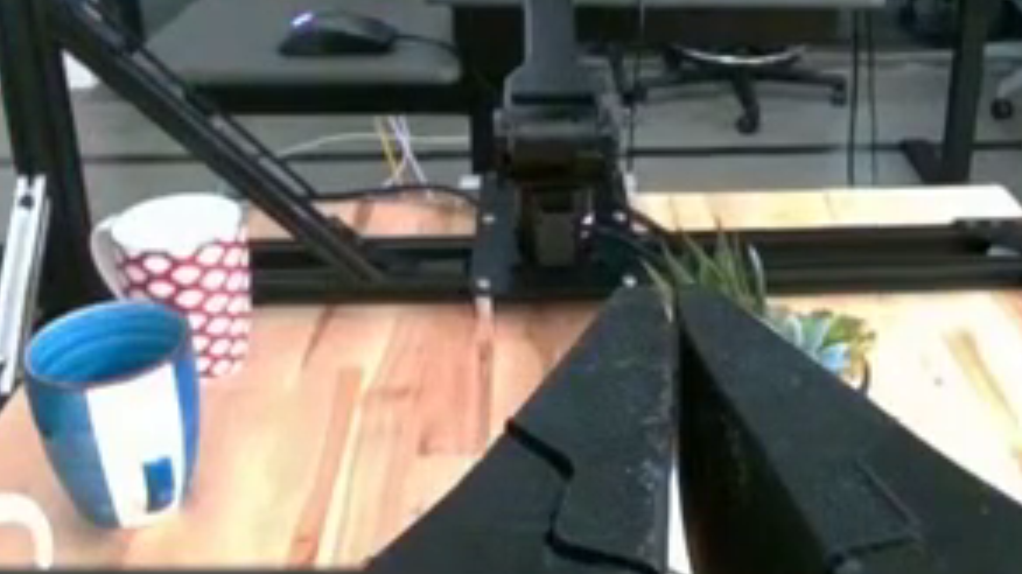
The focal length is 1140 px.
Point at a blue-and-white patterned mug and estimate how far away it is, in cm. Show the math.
Location: (110, 376)
Opposite edges: (96, 306), (140, 522)
Size in pixels = sqrt((140 - 96)**2 + (522 - 306)**2) = 220 px
Physical size ~ 11.8 cm
Distance = focal length * physical size / size in pixels = 1140 * 11.8 / 220 = 61.1 cm
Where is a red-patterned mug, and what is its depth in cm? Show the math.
Location: (173, 243)
Opposite edges: (110, 285), (250, 285)
Size in pixels = 250 - 110 = 140 px
Physical size ~ 8.6 cm
Distance = focal length * physical size / size in pixels = 1140 * 8.6 / 140 = 70.0 cm
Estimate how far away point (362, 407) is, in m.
0.722
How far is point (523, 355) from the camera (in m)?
0.781
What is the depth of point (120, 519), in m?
0.603
